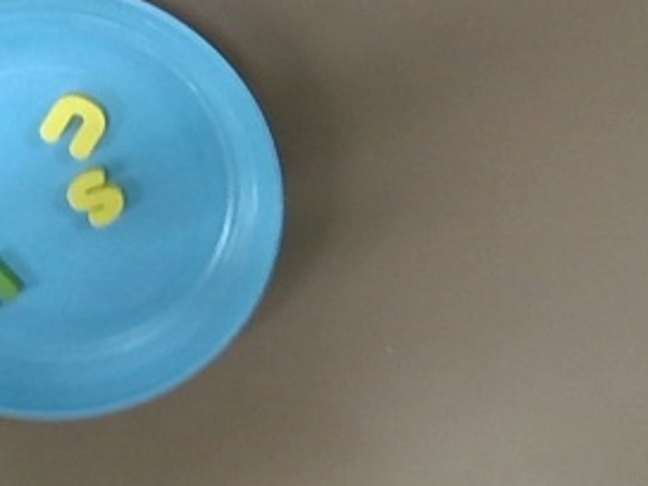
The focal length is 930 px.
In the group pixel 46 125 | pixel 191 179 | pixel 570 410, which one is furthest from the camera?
pixel 570 410

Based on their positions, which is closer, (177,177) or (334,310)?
(177,177)

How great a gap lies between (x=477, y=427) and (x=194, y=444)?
0.147 meters

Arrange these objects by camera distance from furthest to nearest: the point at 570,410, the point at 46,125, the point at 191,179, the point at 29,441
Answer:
the point at 570,410, the point at 29,441, the point at 191,179, the point at 46,125

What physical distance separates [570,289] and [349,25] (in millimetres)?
178

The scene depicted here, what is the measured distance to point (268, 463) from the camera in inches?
18.89

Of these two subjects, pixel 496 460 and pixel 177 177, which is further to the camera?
pixel 496 460

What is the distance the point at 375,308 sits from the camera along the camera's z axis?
1.494ft

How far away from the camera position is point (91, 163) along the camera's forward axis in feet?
1.292

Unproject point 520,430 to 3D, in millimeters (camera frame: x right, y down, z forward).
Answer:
(102, 97, 501)

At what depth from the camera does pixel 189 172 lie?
15.85 inches

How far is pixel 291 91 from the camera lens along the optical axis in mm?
404

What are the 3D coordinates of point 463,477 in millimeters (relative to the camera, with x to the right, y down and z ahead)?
(73, 124, 506)

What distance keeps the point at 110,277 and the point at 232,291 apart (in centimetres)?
5.6

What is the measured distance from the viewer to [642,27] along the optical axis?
0.423 metres

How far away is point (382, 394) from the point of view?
476 millimetres

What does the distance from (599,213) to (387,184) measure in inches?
4.25

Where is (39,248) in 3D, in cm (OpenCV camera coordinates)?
(-12.7, 0.3, 40.5)

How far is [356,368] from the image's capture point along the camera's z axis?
46.7cm

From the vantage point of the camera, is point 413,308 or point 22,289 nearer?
point 22,289

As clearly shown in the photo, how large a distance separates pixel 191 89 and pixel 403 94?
96mm

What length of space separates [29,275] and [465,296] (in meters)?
0.208

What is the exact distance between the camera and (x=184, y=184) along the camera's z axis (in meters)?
0.405
